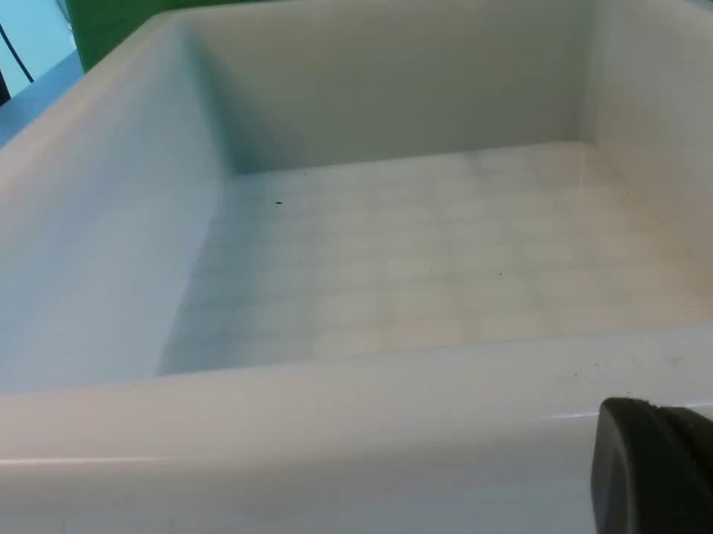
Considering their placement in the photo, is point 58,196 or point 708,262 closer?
point 58,196

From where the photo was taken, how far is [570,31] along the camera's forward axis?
541 millimetres

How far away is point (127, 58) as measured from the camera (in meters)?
0.423

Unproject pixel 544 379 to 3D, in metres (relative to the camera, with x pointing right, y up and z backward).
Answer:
(0.039, -0.023, -0.137)

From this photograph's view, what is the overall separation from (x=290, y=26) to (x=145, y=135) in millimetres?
180

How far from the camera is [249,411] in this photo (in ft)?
0.461

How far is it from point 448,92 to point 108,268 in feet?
1.112

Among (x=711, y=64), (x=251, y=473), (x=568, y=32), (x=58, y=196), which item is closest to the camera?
(x=251, y=473)

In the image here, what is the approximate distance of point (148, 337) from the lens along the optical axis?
0.376 meters

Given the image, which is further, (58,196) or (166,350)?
(166,350)

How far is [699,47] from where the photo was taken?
1.332 ft

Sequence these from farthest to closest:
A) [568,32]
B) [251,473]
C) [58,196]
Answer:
[568,32] → [58,196] → [251,473]

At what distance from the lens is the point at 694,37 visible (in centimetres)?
40.9

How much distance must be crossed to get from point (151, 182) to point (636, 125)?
34.6 centimetres

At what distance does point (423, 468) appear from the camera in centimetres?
13.2

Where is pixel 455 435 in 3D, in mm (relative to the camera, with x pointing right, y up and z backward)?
(20, -33, -131)

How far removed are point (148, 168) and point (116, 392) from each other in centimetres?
28.2

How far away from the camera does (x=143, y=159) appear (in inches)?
15.81

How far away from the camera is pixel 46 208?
0.286 metres

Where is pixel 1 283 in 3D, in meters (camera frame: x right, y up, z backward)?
(-0.125, -0.006, -0.249)

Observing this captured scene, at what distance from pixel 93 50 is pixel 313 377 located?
1.731 ft

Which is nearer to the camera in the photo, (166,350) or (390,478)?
(390,478)
